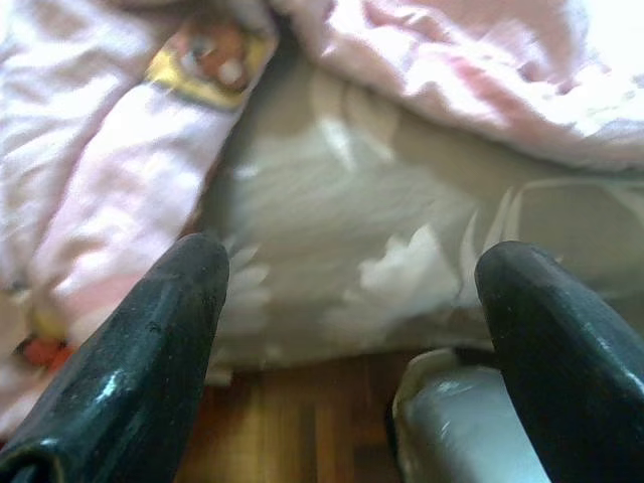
How far into the scene is point (169, 76), counting from the camera?
Options: 17.6 centimeters | 4.1 centimeters | 8.5 centimeters
17.6 centimeters
In three-dimensional space, how far apart are point (178, 299) and point (162, 207)?
Options: 10.7 centimeters | 4.9 centimeters | 2.3 centimeters
10.7 centimeters
Checking: how far is point (162, 207) from my camera right now?
Options: 24.5 centimeters | 11.2 centimeters | 36.2 centimeters | 16.5 centimeters
16.5 centimeters
Is it more than 10 centimeters from the camera to point (546, 339)?
Options: No | Yes
No
Estimate the distance between the camera and point (207, 115).
Options: 38.1 centimeters | 18.1 centimeters
18.1 centimeters
